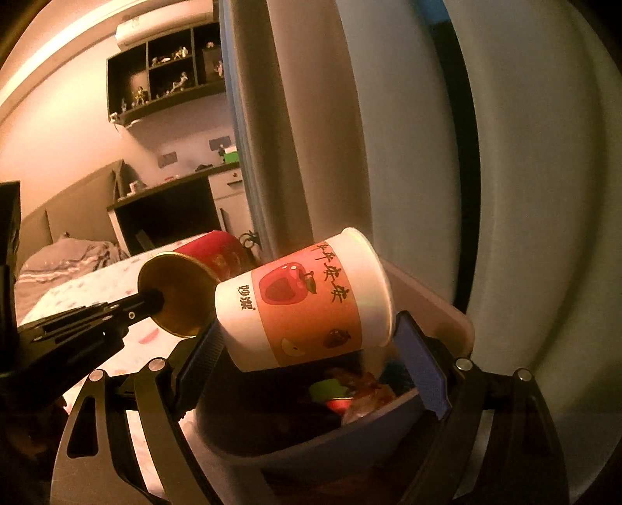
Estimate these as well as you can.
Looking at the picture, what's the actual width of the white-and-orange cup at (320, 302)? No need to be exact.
5 centimeters
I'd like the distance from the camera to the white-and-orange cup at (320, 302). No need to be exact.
10 centimeters
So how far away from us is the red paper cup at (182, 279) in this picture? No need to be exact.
16 centimeters
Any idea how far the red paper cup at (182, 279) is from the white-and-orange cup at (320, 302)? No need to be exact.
11 centimeters
